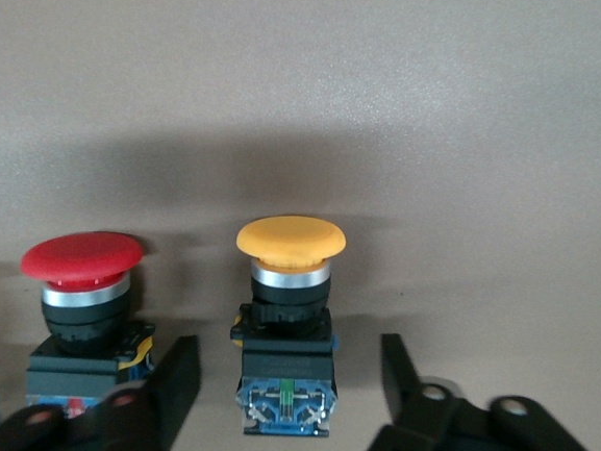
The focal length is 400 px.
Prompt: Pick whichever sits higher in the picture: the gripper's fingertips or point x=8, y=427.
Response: The gripper's fingertips

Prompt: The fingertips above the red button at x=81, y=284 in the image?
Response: No

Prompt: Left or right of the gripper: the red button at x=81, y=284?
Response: Left

